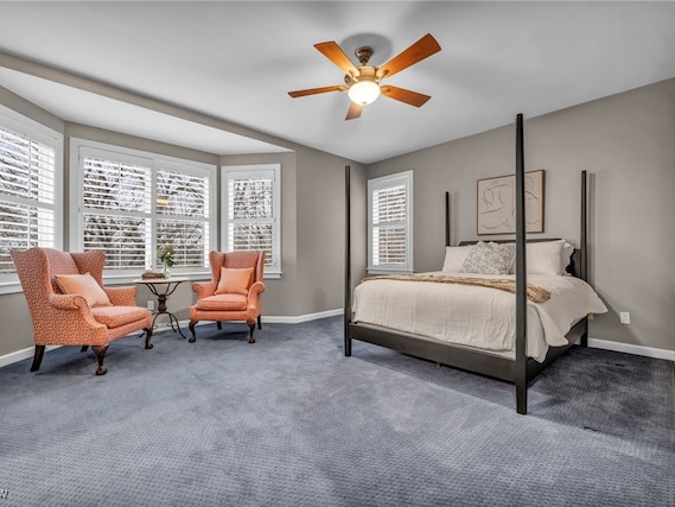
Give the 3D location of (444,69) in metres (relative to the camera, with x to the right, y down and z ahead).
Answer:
(0.92, -1.59, 2.95)

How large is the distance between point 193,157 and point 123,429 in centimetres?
378

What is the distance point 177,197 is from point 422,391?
3.94 meters

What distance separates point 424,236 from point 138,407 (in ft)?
13.9

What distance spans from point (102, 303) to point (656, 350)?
17.4 feet

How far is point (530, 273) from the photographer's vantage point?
3.63 metres

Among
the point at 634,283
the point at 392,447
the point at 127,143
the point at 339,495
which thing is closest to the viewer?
the point at 339,495

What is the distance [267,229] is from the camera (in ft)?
16.3

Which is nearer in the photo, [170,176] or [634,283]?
[634,283]

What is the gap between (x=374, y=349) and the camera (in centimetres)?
348

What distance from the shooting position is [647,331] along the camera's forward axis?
335 cm

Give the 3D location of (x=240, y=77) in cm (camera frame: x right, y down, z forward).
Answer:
(-89, -160, 301)

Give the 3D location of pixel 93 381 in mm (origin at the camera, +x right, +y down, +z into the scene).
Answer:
(-1940, 1015, 2557)

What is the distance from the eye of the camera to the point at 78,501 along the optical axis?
51.4 inches

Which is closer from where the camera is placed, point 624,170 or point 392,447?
point 392,447

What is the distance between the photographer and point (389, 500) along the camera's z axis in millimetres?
1372

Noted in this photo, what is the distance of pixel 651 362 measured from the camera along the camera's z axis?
124 inches

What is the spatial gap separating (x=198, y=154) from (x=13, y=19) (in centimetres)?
255

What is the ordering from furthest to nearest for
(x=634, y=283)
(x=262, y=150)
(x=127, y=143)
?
(x=262, y=150)
(x=127, y=143)
(x=634, y=283)

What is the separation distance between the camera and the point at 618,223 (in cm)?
350

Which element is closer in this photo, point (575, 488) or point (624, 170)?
point (575, 488)

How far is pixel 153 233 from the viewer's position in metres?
4.31

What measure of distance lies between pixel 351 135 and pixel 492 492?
4128mm
